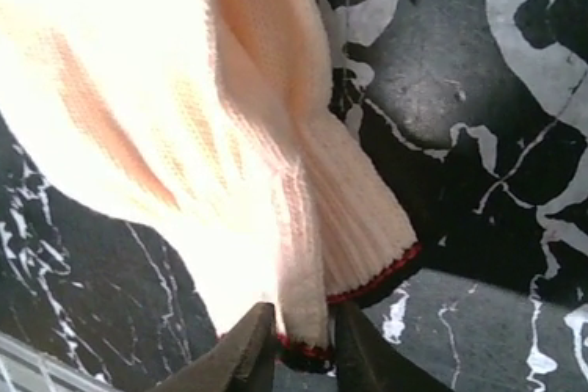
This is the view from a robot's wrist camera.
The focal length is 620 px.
The white glove at (129, 58) sits seventy-five millimetres from the gripper's fingertips.
